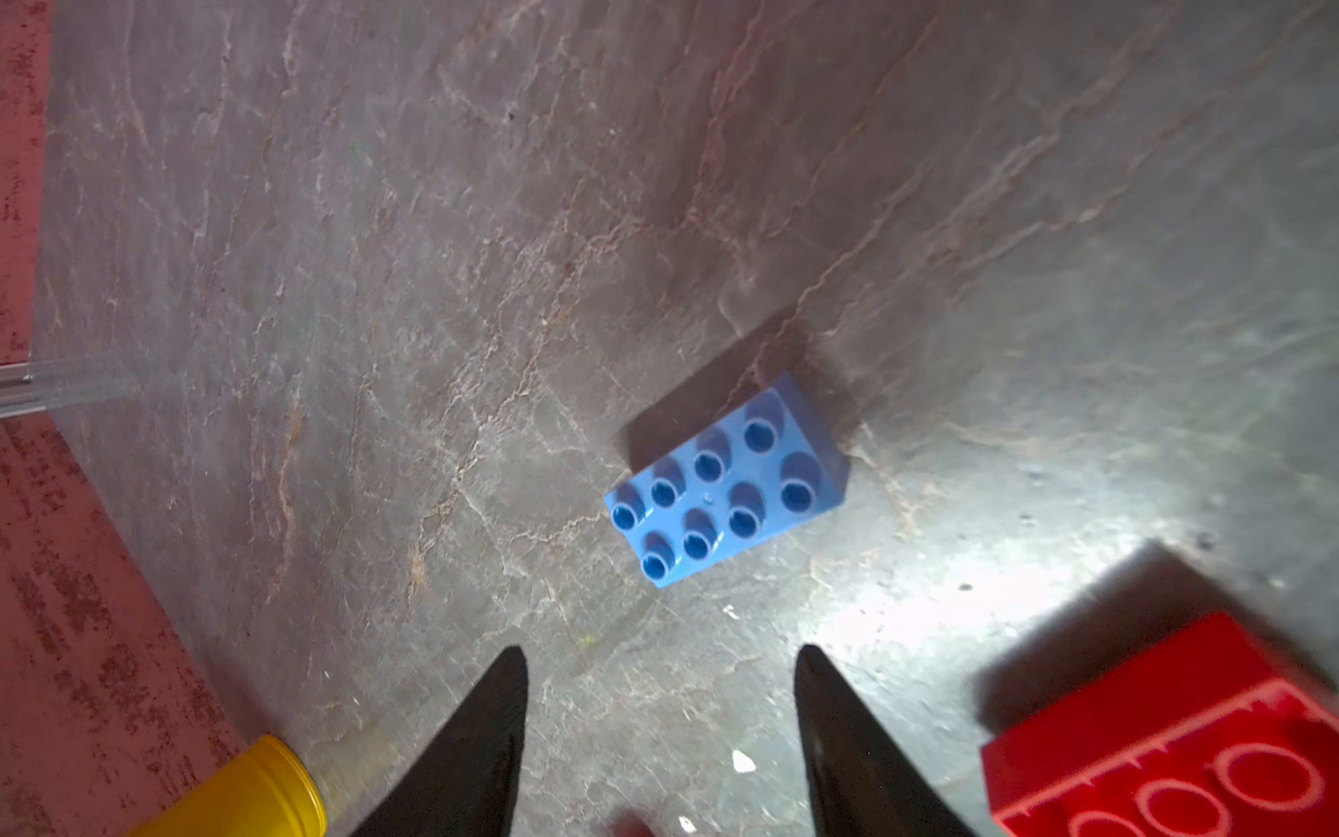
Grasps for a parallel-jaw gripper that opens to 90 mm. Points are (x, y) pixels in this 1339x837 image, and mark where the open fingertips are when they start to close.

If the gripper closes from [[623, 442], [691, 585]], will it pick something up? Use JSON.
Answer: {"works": true}

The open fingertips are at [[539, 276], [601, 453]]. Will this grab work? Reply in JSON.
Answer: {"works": false, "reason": "misses"}

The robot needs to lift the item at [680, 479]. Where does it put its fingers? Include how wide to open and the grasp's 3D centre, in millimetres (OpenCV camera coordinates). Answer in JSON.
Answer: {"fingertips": [[674, 397], [777, 561]], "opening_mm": 54, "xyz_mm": [19, 19, 139]}

